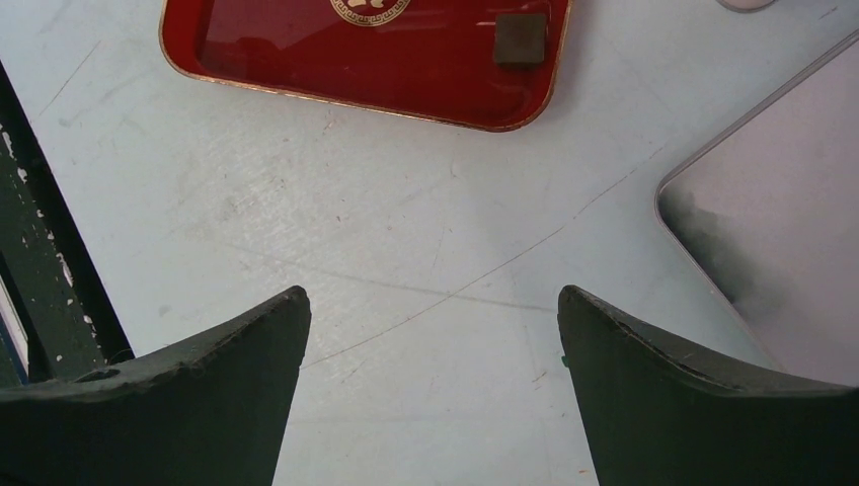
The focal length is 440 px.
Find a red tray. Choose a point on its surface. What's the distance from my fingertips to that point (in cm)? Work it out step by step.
Where the fingertips would meet: at (431, 296), depth ≈ 14.9 cm
Red tray: at (392, 56), depth ≈ 26.6 cm
Ahead = object depth - fingertip depth = 26.6 - 14.9 = 11.7 cm
Right of the fingertips ≈ -2.4 cm
Down from the fingertips ≈ -13.3 cm
Total distance = sqrt(ahead^2 + right^2 + down^2) = sqrt(11.7^2 + (-2.4)^2 + (-13.3)^2) = 17.9 cm
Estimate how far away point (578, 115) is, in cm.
25.4
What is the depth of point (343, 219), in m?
0.271
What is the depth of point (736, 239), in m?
0.243
